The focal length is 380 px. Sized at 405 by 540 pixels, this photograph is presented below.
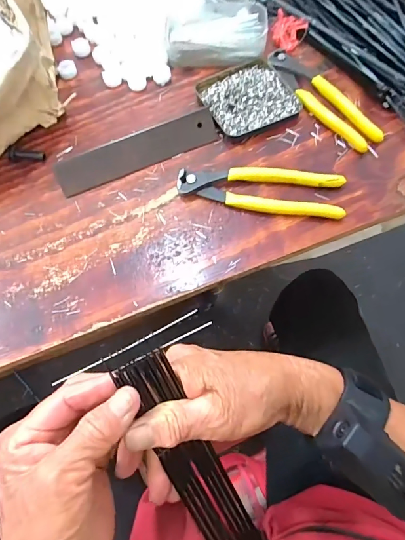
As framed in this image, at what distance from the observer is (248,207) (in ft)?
1.258

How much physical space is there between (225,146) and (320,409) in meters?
0.287

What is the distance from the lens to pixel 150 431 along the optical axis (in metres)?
0.232

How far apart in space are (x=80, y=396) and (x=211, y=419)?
8.1 centimetres

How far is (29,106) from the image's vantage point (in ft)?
1.348

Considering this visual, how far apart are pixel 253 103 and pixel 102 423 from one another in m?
0.367

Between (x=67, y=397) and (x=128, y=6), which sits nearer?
(x=67, y=397)

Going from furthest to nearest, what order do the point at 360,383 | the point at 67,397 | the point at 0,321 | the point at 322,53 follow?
the point at 322,53 > the point at 0,321 > the point at 360,383 > the point at 67,397

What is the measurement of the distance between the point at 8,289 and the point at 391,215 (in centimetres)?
38.5

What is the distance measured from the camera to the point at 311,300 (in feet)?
1.890

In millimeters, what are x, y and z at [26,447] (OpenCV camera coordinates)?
(-102, 103, 219)

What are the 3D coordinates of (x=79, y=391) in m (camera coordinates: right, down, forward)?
(-0.075, 0.075, 0.232)

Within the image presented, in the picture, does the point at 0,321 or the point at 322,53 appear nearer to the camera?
the point at 0,321

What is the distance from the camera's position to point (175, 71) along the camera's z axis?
1.523ft

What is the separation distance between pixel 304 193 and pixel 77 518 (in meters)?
0.331

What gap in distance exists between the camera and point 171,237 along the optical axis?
378mm

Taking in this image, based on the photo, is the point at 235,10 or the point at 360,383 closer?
the point at 360,383

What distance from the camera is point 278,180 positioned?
0.390 m

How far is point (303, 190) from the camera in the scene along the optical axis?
0.392 meters

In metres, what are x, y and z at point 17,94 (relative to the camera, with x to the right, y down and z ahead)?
(-0.186, -0.176, 0.381)

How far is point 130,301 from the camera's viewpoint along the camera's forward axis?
1.168 ft

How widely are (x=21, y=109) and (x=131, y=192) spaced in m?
0.149

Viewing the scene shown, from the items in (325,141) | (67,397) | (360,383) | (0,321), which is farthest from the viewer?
(325,141)
